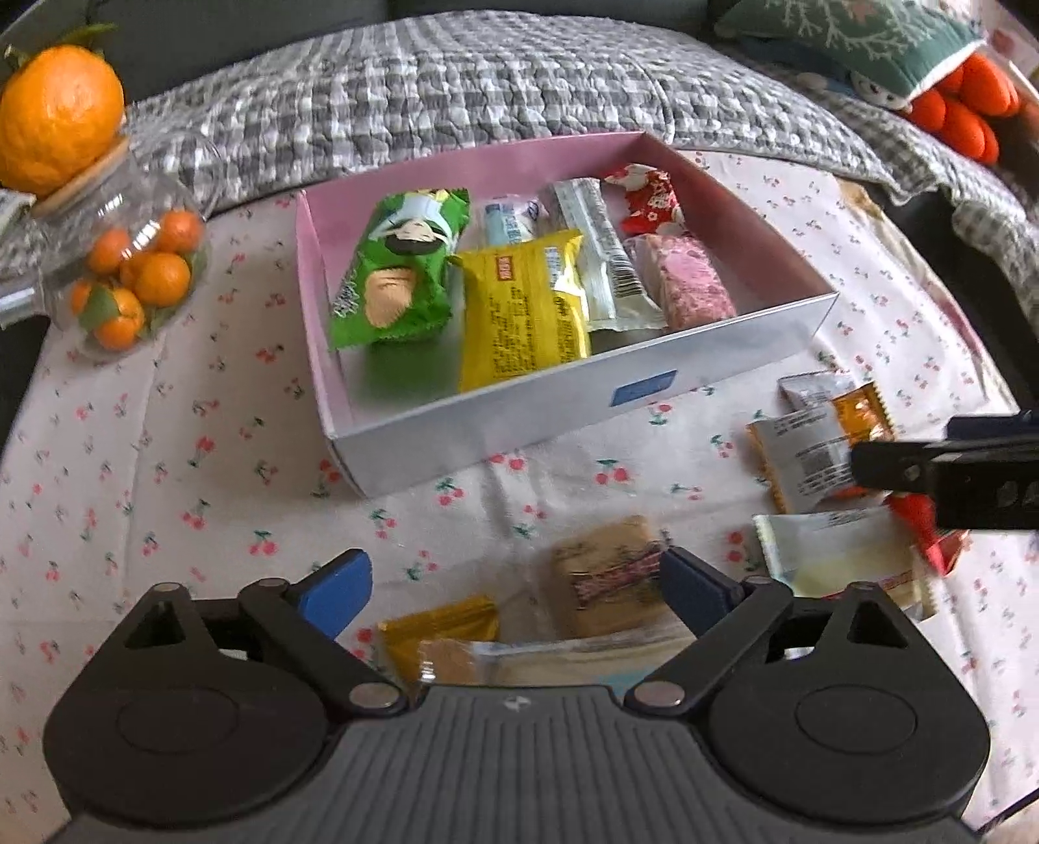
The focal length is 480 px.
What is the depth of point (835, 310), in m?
0.26
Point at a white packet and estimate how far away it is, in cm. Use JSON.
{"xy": [838, 552], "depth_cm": 16.3}
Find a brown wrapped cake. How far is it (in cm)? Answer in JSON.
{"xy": [611, 578], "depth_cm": 15.5}
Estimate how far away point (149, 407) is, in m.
0.22
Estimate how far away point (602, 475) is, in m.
0.20
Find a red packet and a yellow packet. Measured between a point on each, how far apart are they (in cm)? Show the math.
Red packet: at (650, 202), depth ≈ 26.9 cm
Yellow packet: at (526, 306), depth ≈ 19.9 cm
Difference across the image ≈ 12.2 cm
Depth difference = 26.9 - 19.9 = 7.0 cm
Straight-line distance = sqrt(difference across the image^2 + depth difference^2) = sqrt(12.2^2 + 7.0^2) = 14.1 cm
